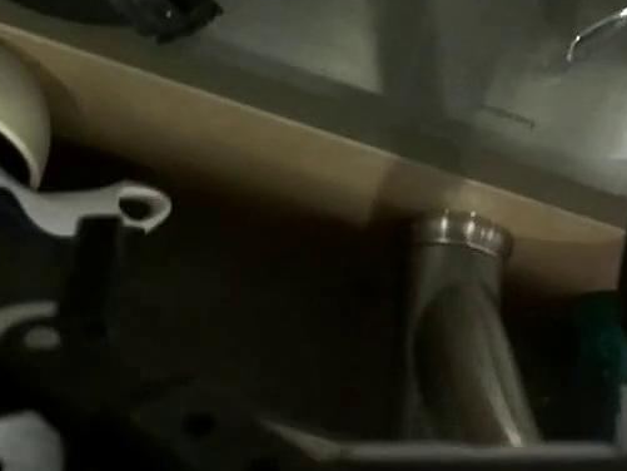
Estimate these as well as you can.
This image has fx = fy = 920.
the point at (x=147, y=93) vs the point at (x=337, y=288) farther:
point at (x=337, y=288)
the point at (x=531, y=74) distance from viewpoint (metres):
0.446
3D distance between the point at (x=468, y=95) and the point at (x=38, y=97) (metres):
0.217
